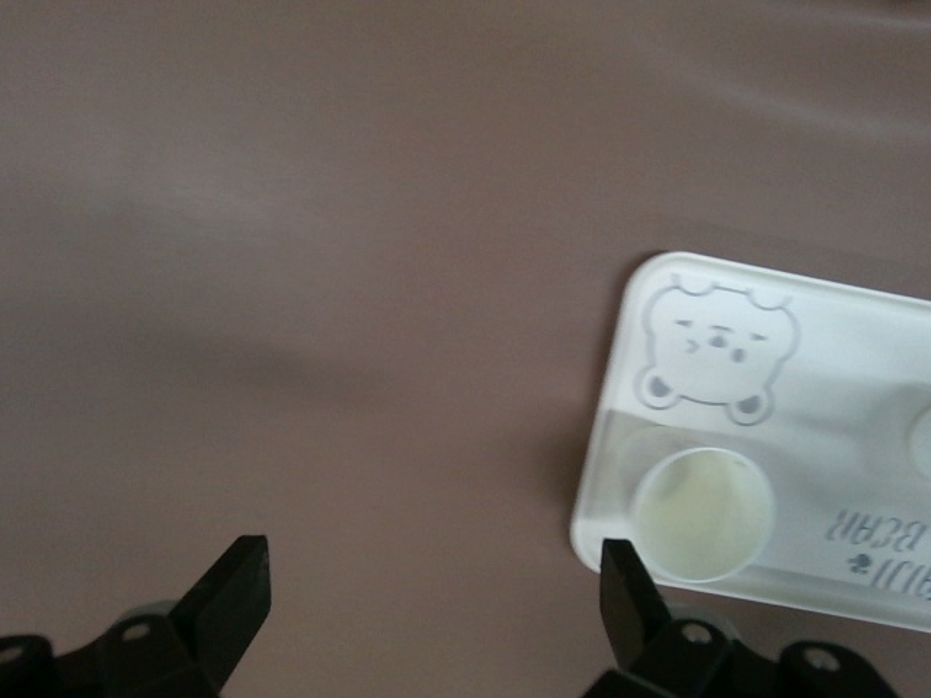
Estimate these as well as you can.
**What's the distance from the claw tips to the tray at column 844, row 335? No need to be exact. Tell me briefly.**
The gap is 34 cm.

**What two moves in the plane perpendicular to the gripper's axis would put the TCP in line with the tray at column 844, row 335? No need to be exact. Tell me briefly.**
You'd move 26 cm to the right and 6 cm up.

